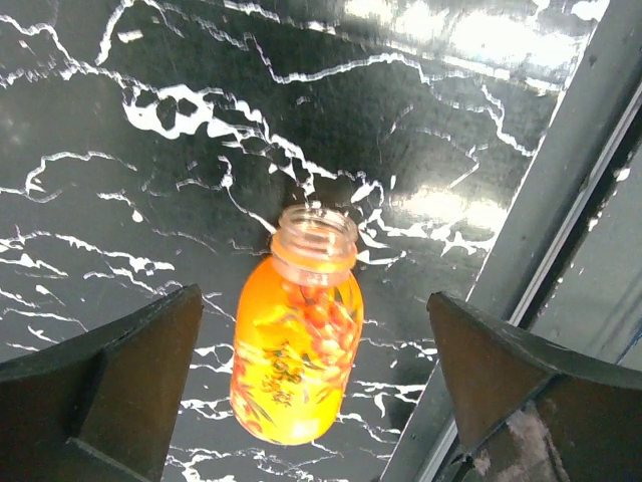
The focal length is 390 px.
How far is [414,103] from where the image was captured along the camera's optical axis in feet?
0.60

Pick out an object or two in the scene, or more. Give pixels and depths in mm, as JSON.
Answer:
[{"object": "orange bottle", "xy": [296, 352], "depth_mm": 167}]

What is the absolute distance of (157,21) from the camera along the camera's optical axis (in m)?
0.17

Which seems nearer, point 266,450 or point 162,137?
point 162,137

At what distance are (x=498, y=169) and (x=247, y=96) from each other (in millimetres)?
129

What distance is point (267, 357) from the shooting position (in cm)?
16.9

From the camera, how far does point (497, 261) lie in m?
0.22

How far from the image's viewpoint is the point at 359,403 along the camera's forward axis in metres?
0.28

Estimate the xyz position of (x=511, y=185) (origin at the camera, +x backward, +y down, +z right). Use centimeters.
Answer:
(-19.8, -3.0, 9.6)

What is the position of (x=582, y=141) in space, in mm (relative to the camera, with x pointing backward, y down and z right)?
(-192, -51, 129)

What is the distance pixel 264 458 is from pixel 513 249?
0.24m

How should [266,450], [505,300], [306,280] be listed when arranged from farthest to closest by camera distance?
[266,450] → [505,300] → [306,280]

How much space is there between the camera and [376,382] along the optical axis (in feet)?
0.87

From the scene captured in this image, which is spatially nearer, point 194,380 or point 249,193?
point 249,193

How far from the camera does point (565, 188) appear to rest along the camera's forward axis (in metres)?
0.20

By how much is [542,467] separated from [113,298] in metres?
0.24

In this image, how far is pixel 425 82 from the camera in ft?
0.59

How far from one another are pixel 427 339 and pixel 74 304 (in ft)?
0.75
